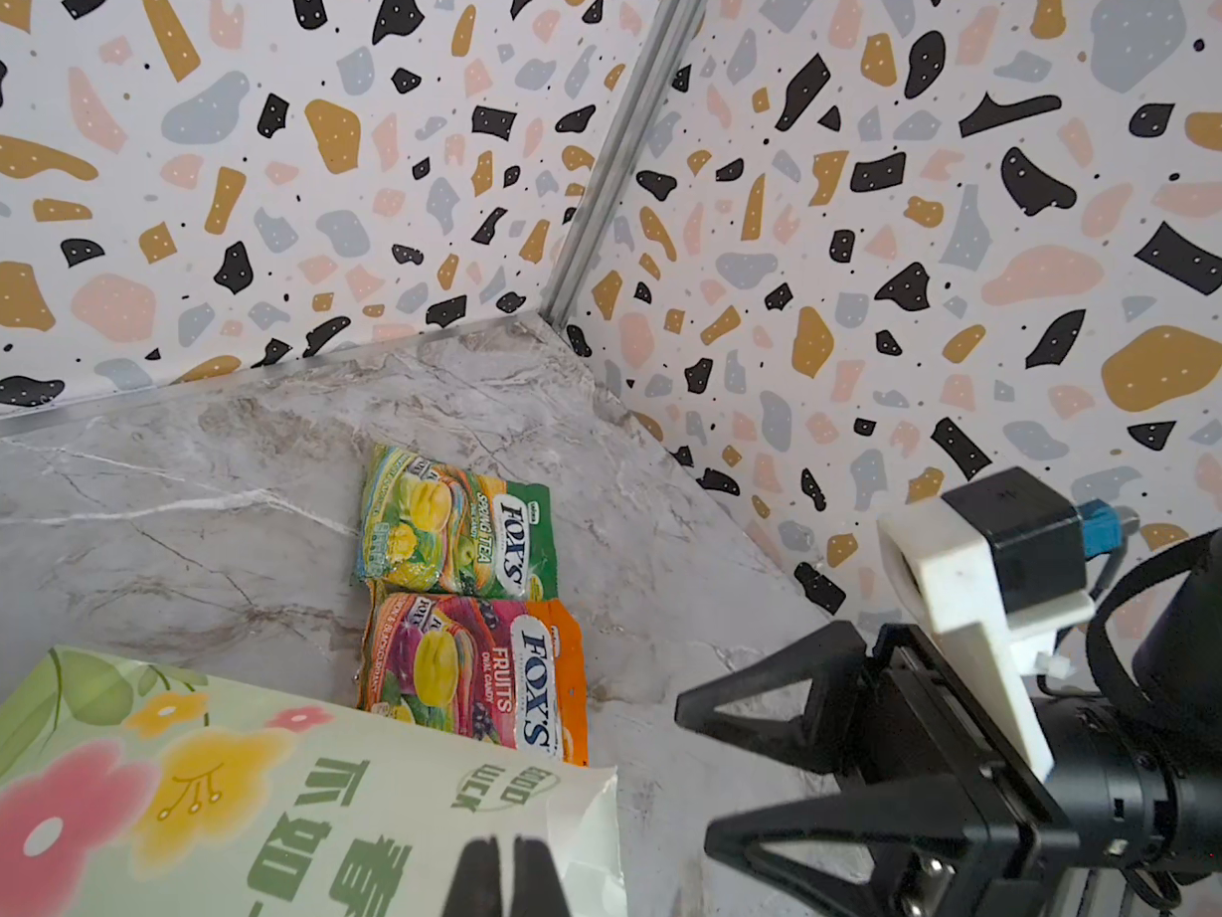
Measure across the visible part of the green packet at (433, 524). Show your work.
Physical size ≈ 16.0 cm
Opposite edges: (362, 510), (553, 550)
Size in pixels = √((553 − 362)² + (550 − 510)²) = 195 px
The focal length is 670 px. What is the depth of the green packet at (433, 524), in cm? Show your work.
Distance from the camera = focal length × physical size / size in pixels = 670 × 16.0 / 195 = 55.0 cm
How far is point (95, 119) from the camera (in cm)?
40.6
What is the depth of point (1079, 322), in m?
0.515
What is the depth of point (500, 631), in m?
0.467
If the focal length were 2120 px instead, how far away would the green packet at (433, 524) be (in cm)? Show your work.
Distance from the camera = focal length × physical size / size in pixels = 2120 × 16.0 / 195 = 173.9 cm
